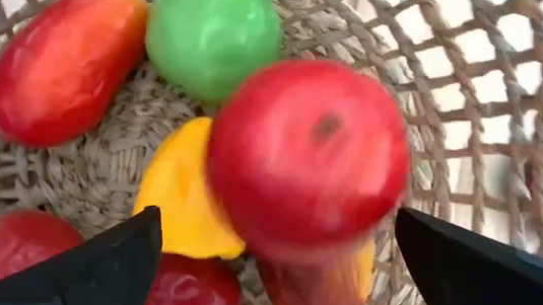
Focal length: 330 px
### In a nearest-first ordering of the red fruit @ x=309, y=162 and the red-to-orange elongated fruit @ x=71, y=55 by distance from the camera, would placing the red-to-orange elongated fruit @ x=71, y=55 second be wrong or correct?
Correct

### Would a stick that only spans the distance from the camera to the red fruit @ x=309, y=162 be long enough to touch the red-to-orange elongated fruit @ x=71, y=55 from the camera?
No

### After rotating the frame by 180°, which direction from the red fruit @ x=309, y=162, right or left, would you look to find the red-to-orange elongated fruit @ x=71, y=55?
Right

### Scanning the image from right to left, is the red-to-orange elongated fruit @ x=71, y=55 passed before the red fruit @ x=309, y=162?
No

